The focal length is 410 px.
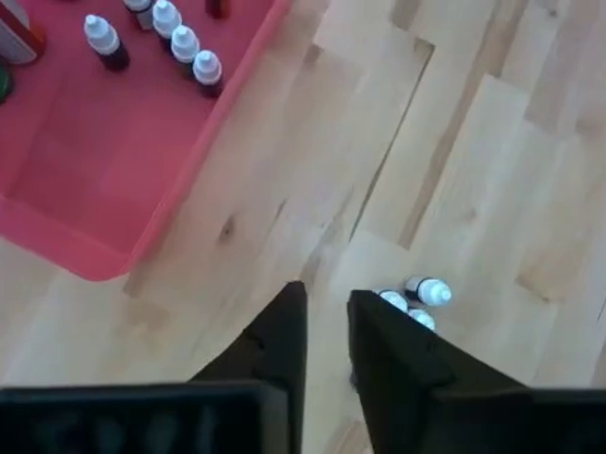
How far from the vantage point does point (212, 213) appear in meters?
0.289

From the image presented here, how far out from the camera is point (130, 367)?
27.5 cm

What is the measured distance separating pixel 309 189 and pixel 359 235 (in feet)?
0.162

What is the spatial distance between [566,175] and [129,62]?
13.55 inches

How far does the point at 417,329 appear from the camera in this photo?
0.078 meters

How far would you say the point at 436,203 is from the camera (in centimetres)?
31.2

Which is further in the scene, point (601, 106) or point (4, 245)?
point (601, 106)

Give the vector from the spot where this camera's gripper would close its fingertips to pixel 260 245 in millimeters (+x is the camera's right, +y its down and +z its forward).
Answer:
(-38, -7, 183)

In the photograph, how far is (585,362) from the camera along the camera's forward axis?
0.320 m

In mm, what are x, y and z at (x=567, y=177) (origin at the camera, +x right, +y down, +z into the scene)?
(212, -40, 329)

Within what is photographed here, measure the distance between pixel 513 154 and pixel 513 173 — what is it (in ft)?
0.049

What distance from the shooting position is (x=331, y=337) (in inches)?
11.62

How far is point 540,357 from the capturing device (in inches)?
12.44

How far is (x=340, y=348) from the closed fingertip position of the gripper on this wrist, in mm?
199

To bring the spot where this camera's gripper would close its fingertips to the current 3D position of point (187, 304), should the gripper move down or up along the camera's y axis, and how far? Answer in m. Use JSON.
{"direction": "down", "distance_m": 0.034}

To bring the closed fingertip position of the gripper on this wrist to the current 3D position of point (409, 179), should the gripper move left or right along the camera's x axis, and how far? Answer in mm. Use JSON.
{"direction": "right", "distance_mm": 72}

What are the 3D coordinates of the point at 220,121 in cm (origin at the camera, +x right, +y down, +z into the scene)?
(-5.9, -7.6, 29.3)

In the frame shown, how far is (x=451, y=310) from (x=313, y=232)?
4.72 inches

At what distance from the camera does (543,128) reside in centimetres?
32.8

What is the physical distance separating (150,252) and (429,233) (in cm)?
20.4

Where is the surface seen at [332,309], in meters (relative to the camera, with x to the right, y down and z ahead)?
(0.021, 0.060, 0.297)

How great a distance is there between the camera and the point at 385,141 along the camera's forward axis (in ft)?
1.016

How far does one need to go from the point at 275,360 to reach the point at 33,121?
292mm
